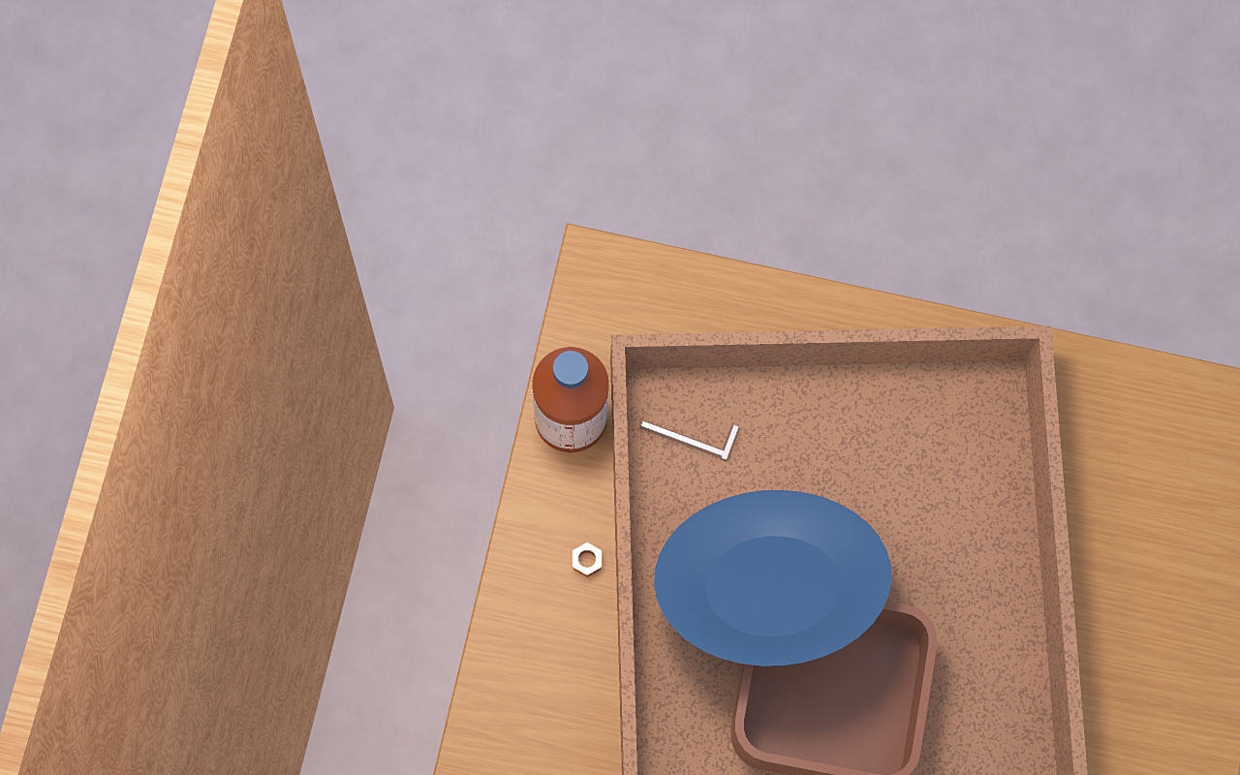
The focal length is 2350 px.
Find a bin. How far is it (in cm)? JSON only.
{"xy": [842, 703], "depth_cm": 210.6}
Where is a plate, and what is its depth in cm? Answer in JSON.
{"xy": [772, 577], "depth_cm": 207.7}
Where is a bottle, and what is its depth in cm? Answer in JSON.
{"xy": [571, 399], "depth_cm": 204.5}
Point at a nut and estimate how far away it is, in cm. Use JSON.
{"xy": [582, 550], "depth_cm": 213.3}
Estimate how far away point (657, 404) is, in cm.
218.2
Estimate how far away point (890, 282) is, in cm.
316.2
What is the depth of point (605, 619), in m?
2.129
